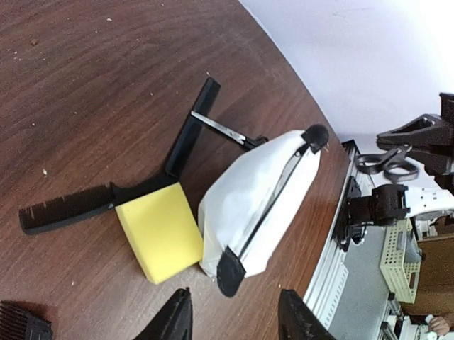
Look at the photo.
- lateral correction for the black comb @ <73, 208> (meters; use signs: + is right): -0.160
- the black comb @ <73, 208> distance from lens (meters): 0.198
- the silver blade @ <235, 136> separation from fingertips (meters): 0.277
